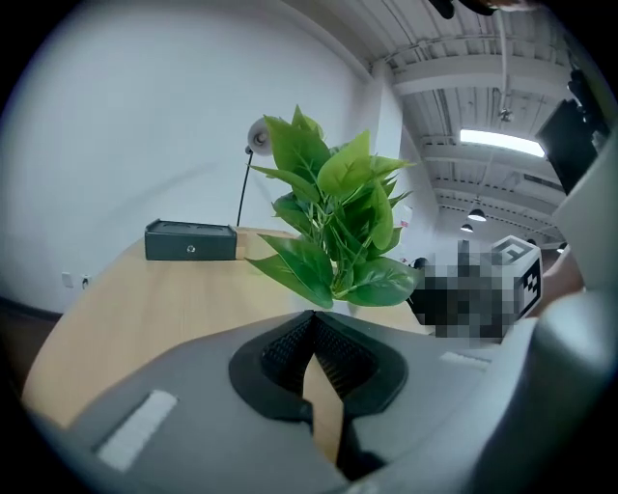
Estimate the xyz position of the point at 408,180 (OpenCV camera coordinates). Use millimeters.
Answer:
(1671, -1072, 2083)

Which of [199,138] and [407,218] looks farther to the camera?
[407,218]

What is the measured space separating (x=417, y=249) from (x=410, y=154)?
258.1 centimetres

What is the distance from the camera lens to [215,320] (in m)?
0.17

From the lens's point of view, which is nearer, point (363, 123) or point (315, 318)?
point (315, 318)

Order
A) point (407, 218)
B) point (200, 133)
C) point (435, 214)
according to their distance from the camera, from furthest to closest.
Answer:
1. point (435, 214)
2. point (407, 218)
3. point (200, 133)

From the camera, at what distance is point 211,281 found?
261 millimetres

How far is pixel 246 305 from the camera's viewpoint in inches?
8.96

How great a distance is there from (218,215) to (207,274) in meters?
0.58

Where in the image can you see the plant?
(332, 223)

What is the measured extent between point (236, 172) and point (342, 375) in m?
0.92

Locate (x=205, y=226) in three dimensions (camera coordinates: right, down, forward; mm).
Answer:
(-330, -56, 399)

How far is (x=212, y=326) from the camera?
0.16 meters

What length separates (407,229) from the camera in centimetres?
160.4

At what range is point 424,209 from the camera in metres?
3.01

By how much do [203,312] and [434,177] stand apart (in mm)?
5054

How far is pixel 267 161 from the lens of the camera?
2.666ft

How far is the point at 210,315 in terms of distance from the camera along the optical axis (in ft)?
0.59
